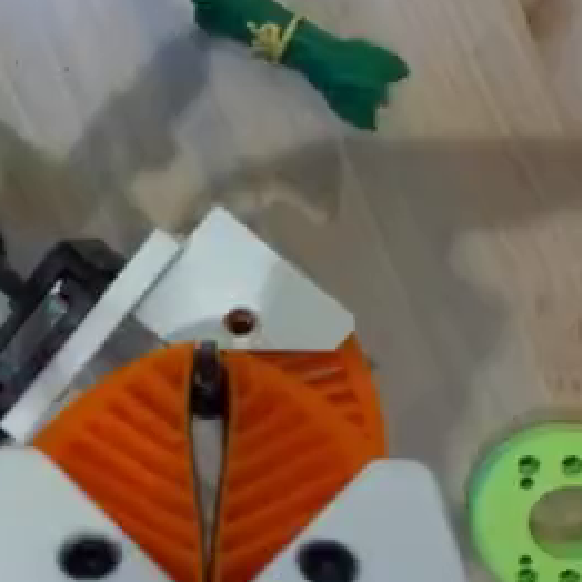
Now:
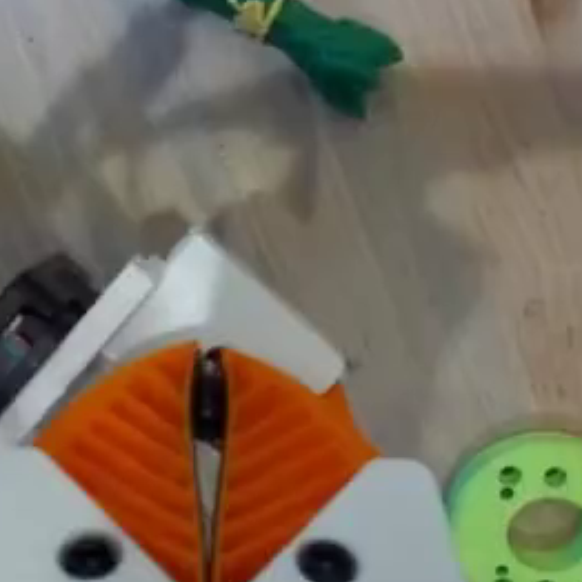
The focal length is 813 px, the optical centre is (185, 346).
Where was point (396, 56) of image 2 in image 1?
[403, 72]
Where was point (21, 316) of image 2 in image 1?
[60, 280]
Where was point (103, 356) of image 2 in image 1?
[133, 317]
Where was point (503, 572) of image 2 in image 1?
[526, 562]
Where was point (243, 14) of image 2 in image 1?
[260, 37]
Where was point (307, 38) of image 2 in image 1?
[320, 58]
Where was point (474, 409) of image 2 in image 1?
[491, 404]
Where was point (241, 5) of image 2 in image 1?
[258, 29]
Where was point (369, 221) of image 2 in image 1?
[384, 225]
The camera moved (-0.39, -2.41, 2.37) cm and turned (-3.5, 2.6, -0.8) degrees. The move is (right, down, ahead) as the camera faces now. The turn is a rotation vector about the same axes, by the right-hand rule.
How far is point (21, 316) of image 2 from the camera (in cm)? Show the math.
Same point in image 1: (60, 280)
Lens distortion: small
With the camera's turn undone = (60, 280) rotated by (3.5, -2.6, 0.8) degrees = (22, 227)
Parallax in y = 227 - 316 = -89 px
Pixels from centre = 227 - 346 = -119 px
Depth = (focal length * move down - pixels from centre * move ahead) / parallax = (813 * (-2.41) - (-119) * 2.37) / (-89) = (-1959.33 - (-282.03)) / (-89) = -1677.3 / (-89) = 18.8 cm
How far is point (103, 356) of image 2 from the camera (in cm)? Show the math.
Same point in image 1: (133, 317)
Lens distortion: small
With the camera's turn undone = (133, 317) rotated by (3.5, -2.6, 0.8) degrees = (96, 266)
Parallax in y = 266 - 356 = -90 px
Pixels from centre = 266 - 346 = -80 px
Depth = (focal length * move down - pixels from centre * move ahead) / parallax = (813 * (-2.41) - (-80) * 2.37) / (-90) = (-1959.33 - (-189.6)) / (-90) = -1769.73 / (-90) = 19.7 cm
